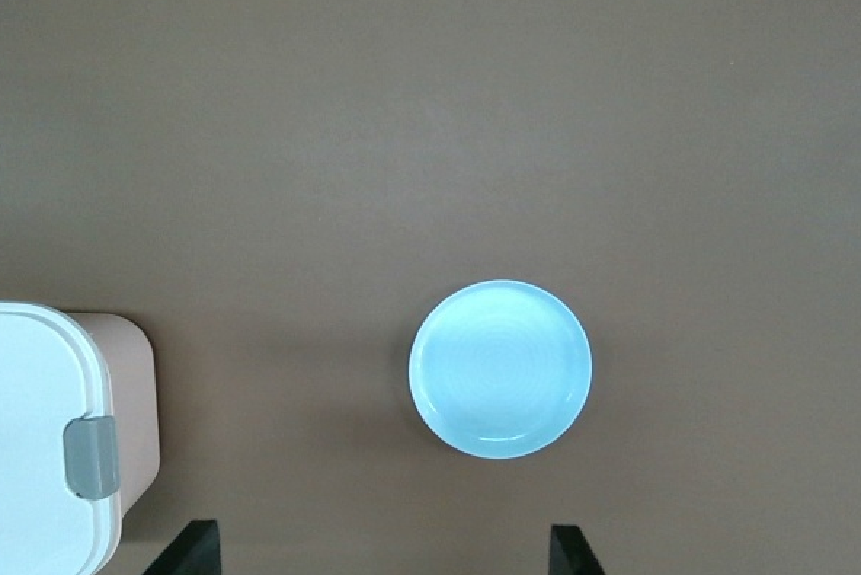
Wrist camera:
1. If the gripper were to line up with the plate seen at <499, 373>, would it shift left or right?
right
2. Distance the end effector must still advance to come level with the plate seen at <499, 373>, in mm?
416
